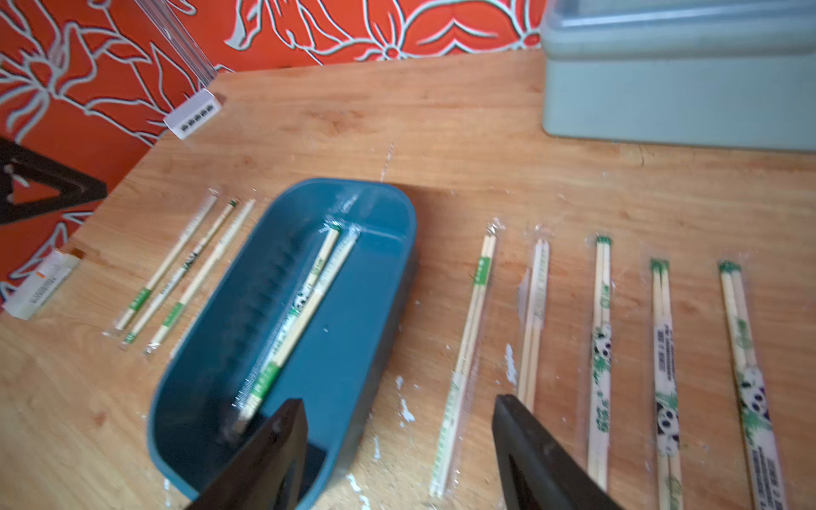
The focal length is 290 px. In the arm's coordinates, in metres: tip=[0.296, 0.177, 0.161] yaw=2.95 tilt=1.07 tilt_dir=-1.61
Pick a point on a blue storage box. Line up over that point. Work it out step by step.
Blue storage box: pixel (332, 370)
Spot straight below the gripper: (451, 434)
Offset right in the picture ≈ -0.103 m
Offset up in the picture ≈ 0.047 m
Picture right, in the arm's axes = (cos(yaw), sin(yaw)) = (cos(2.95), sin(2.95)) = (-0.982, 0.190)
Picture up, in the arm's axes = (-sin(yaw), cos(yaw)) = (-0.190, -0.982)
Move = offset right × picture right + offset up × picture up = -0.103 × (-0.982, 0.190) + 0.047 × (-0.190, -0.982) = (0.092, -0.066) m
Goal = tip + move = (0.296, 0.177) + (0.092, -0.066) = (0.388, 0.111) m
Distance to move = √(0.092² + (-0.066)²) = 0.113 m
Lined up already (within 0.02 m)? 0.113 ≥ 0.02, so no
